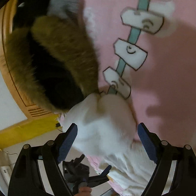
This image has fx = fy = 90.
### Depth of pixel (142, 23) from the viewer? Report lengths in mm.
83 mm.

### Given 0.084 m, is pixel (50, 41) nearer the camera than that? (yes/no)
No.

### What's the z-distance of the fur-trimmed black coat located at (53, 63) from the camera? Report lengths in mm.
222 mm.

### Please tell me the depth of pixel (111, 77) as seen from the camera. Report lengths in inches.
6.9 in.

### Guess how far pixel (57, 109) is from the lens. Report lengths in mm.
337 mm.

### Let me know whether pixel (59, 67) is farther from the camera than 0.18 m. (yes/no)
Yes.

